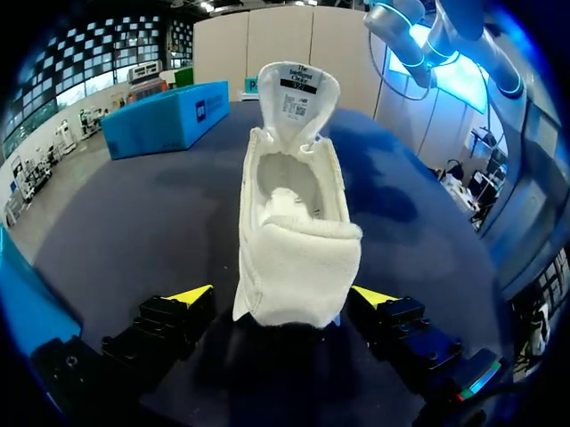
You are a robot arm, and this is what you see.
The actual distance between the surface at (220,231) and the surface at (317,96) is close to 181 mm.
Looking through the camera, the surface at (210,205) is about 247 mm away.
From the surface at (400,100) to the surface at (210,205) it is 2319 mm.
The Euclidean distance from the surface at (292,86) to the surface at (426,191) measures 351 mm.
